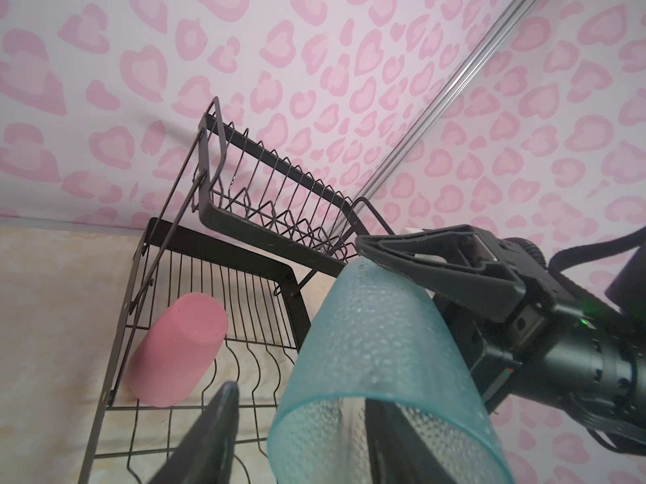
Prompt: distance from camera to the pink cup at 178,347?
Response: 245 mm, roughly.

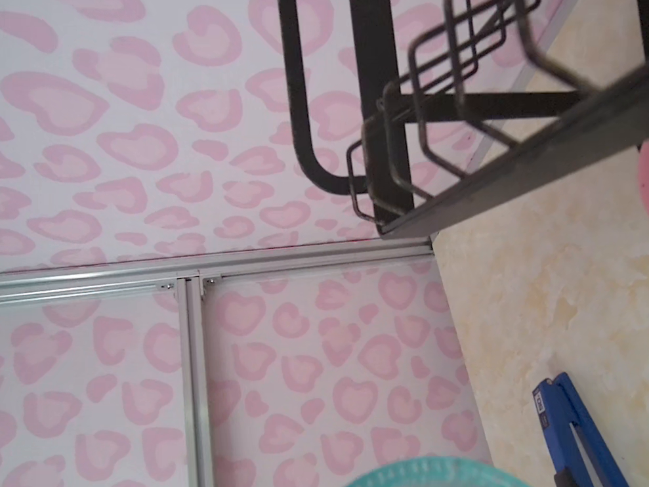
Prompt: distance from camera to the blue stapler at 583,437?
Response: 375 mm, roughly.

